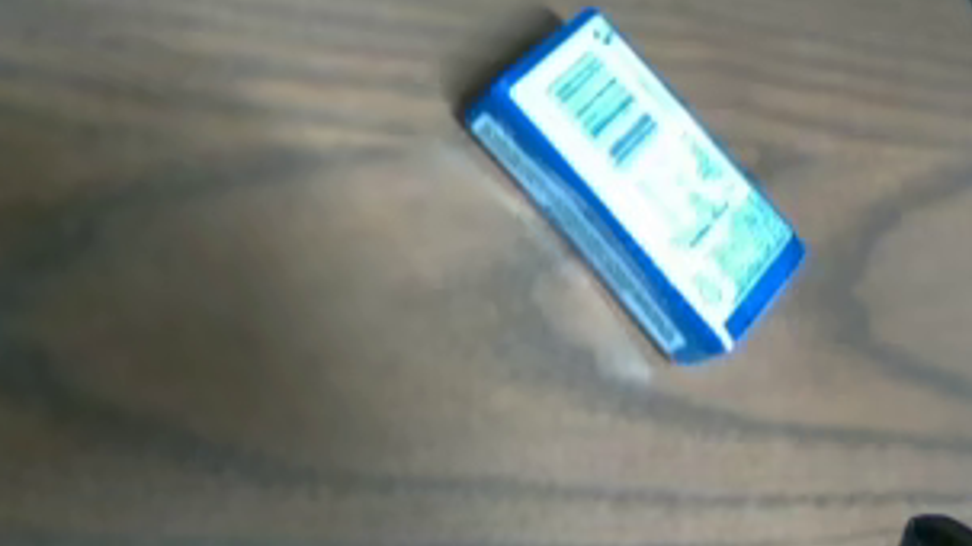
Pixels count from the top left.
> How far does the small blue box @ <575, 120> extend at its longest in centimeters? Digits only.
7.5
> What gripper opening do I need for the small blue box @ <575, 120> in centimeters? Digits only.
3.9
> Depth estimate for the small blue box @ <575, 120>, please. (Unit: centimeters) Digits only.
22.6
